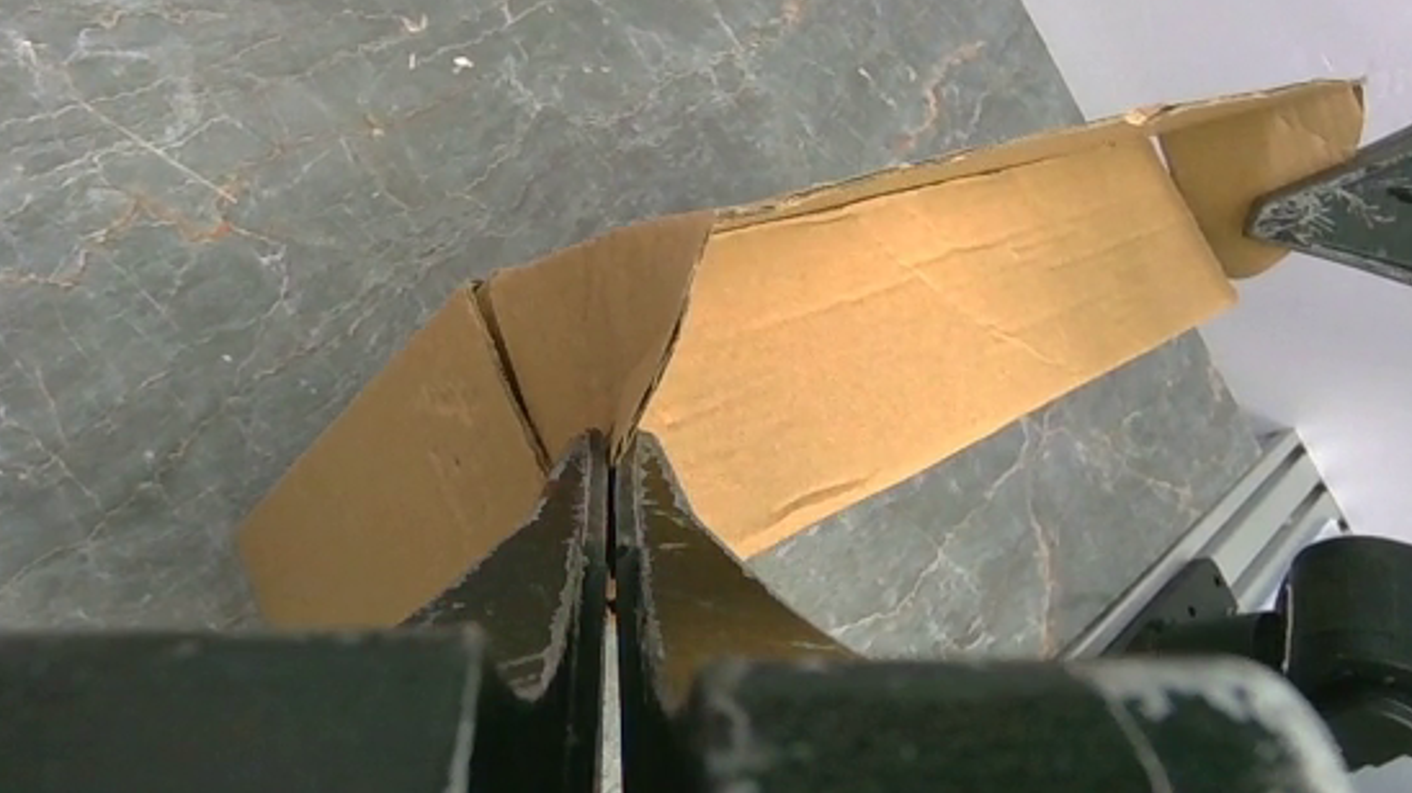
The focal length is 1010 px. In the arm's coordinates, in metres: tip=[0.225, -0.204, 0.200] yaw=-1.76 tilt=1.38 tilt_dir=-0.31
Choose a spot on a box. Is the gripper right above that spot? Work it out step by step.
Box: at (820, 341)
Going straight down, the gripper lands at: (406, 571)
Offset right in the image ≈ 0.058 m
Offset up in the image ≈ 0.040 m
Image right, in the arm's axes = (cos(yaw), sin(yaw)) = (cos(-1.76), sin(-1.76)) = (-0.188, -0.982)
Image up, in the arm's axes = (-sin(yaw), cos(yaw)) = (0.982, -0.188)
Move = offset right × image right + offset up × image up = 0.058 × (-0.188, -0.982) + 0.040 × (0.982, -0.188) = (0.028, -0.064) m
New position = tip + move = (0.225, -0.204) + (0.028, -0.064) = (0.253, -0.268) m
Length of the move = √(0.028² + (-0.064)²) = 0.070 m
Lined up (within 0.02 m)? 0.070 ≥ 0.02, so no
